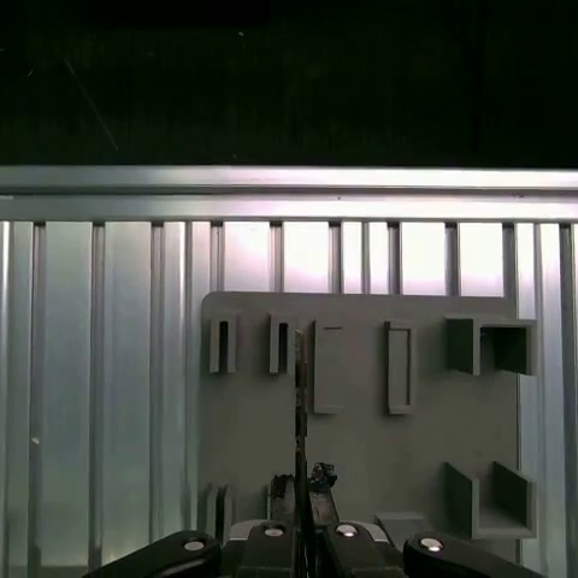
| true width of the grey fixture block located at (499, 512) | 5.1 cm. |
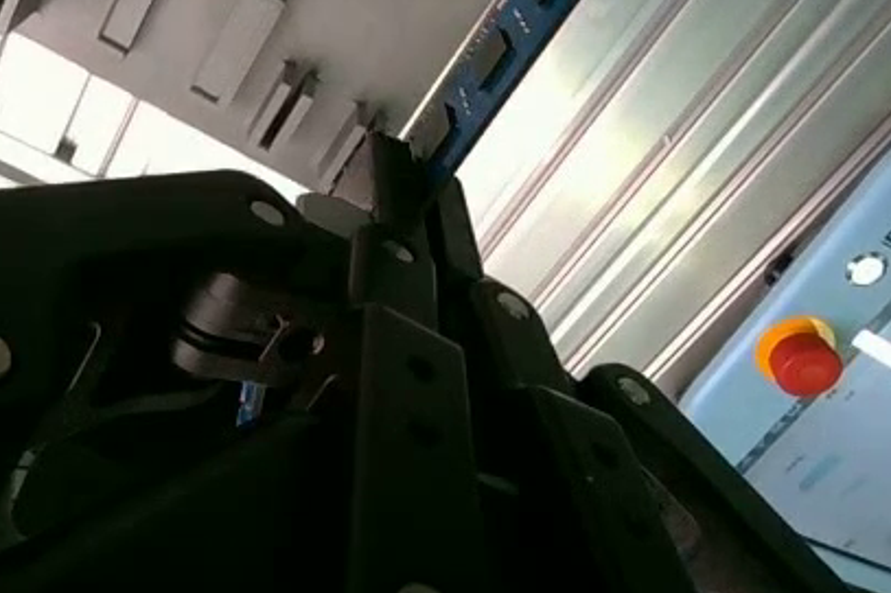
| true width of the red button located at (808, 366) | 3.0 cm. |
